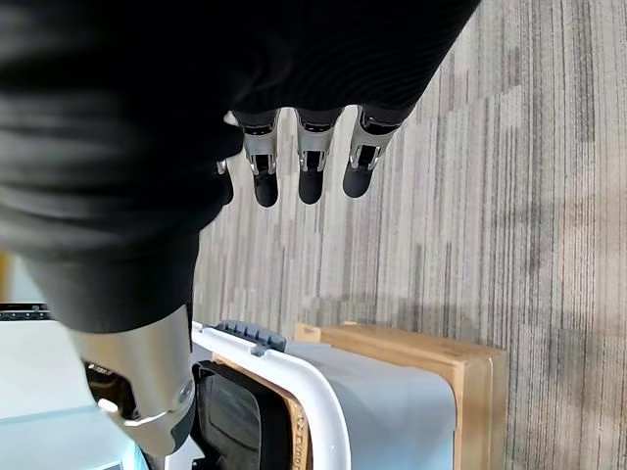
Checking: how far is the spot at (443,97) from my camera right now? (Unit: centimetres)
56.8 centimetres.
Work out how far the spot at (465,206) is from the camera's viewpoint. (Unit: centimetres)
52.0 centimetres.
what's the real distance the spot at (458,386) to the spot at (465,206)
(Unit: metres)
0.292 metres.
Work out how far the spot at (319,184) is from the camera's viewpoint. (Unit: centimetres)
18.8 centimetres.
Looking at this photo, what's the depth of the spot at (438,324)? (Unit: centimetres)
53.7 centimetres.
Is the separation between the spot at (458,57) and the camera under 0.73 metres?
Yep.
